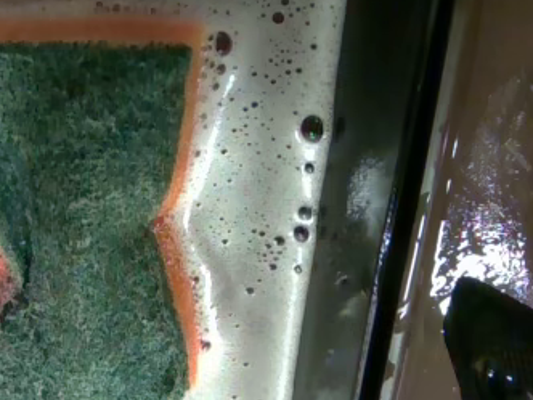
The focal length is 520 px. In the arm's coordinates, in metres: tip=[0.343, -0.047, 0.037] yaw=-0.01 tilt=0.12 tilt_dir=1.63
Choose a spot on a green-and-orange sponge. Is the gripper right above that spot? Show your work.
Green-and-orange sponge: at (81, 203)
Where the gripper would land: (192, 227)
Error right in the picture: about -0.021 m
Error up in the picture: about 0.015 m
Picture right, in the arm's axes = (cos(yaw), sin(yaw)) = (cos(-0.01), sin(-0.01)) = (1.000, -0.010)
Picture up, in the arm's axes = (-sin(yaw), cos(yaw)) = (0.010, 1.000)
Move = error right * picture right + error up * picture up = -0.021 * (1.000, -0.010) + 0.015 * (0.010, 1.000) = (-0.021, 0.015) m
Goal = tip + move = (0.343, -0.047) + (-0.021, 0.015) = (0.322, -0.032) m
Length of the move = sqrt((-0.021)^2 + 0.015^2) = 0.026 m
Lined up (within 0.02 m)? 0.026 >= 0.02, so no
